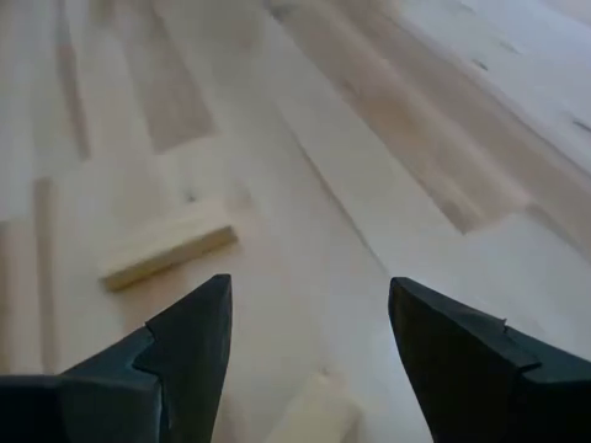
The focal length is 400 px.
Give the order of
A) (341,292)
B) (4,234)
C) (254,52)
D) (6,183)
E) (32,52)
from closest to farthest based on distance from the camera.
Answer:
(341,292), (4,234), (6,183), (254,52), (32,52)

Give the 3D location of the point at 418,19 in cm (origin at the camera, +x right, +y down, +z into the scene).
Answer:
(9.6, -15.9, 31.7)

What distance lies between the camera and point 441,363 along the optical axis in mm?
78

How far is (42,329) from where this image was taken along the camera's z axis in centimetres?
20.4

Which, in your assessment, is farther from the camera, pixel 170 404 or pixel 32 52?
pixel 32 52

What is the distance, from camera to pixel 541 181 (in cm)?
21.8

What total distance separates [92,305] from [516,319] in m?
0.209

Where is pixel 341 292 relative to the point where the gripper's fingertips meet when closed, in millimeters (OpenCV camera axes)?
(17, 15, 87)

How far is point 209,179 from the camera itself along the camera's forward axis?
250 mm

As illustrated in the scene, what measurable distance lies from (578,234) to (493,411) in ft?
0.568

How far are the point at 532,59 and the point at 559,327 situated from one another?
188 mm

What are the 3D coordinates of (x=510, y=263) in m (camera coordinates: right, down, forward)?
(0.102, 0.020, 0.194)

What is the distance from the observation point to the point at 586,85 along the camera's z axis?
0.253 metres

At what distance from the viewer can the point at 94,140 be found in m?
0.286

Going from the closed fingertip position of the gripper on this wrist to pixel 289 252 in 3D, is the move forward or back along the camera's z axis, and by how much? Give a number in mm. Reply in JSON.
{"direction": "forward", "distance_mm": 103}

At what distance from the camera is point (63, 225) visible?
0.798 feet

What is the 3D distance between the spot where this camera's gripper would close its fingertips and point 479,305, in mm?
110

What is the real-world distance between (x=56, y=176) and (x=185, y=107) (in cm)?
10.3

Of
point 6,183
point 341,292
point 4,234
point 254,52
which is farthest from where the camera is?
point 254,52

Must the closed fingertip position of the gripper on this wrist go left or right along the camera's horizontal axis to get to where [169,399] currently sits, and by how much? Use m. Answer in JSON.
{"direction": "left", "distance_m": 0.026}

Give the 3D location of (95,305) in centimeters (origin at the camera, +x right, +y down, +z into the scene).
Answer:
(-10.8, 4.5, 20.9)

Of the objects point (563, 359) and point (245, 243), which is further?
point (245, 243)

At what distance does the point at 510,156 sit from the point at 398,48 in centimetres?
12.4

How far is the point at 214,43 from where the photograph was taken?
337mm

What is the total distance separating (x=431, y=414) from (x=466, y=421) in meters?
0.014

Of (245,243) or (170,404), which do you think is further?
(245,243)

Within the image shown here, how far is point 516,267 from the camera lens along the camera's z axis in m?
0.193
